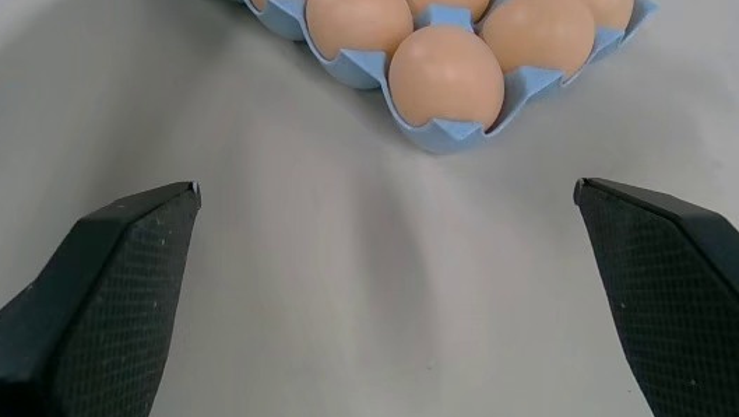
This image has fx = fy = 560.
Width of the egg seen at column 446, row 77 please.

4 centimetres

